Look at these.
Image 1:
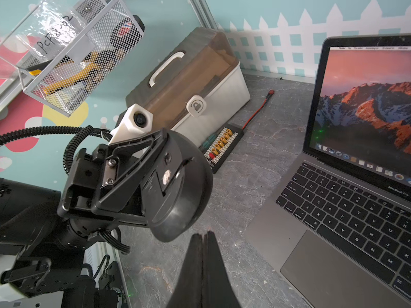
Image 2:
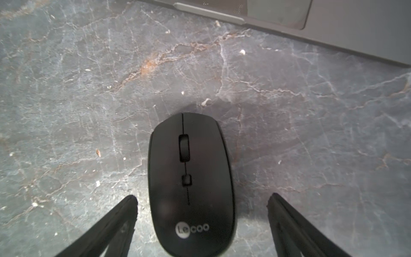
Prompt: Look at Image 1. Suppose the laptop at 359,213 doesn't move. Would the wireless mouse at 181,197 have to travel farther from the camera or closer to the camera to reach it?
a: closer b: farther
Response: b

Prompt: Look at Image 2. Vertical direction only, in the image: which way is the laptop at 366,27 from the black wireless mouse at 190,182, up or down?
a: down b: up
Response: b

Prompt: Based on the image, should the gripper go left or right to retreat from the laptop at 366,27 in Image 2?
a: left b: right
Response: a

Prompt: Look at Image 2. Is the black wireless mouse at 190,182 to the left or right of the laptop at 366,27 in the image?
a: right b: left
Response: b

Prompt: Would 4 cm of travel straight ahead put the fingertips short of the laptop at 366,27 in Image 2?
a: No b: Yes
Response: b

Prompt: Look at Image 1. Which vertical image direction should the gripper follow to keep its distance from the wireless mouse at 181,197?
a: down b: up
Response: a

